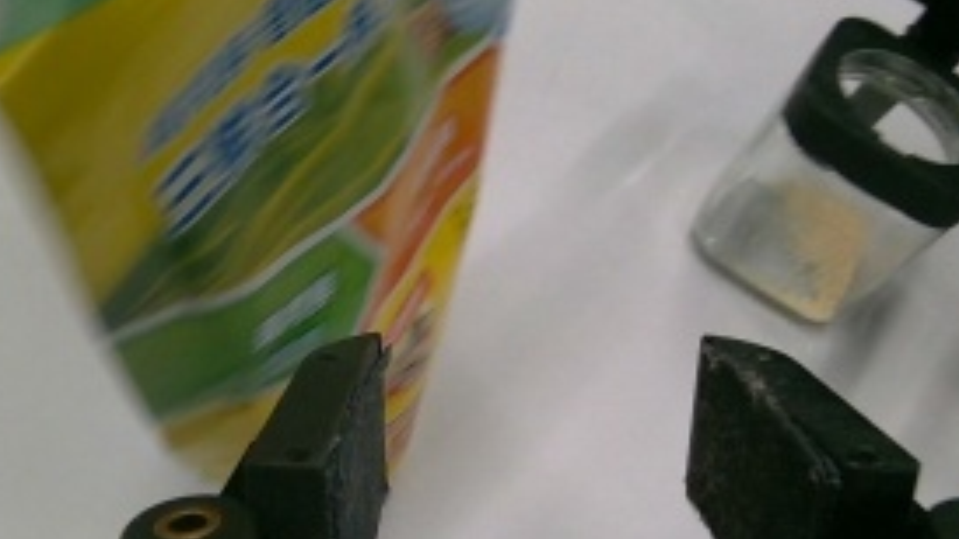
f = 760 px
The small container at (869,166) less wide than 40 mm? no
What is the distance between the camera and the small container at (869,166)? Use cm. 25.0 cm
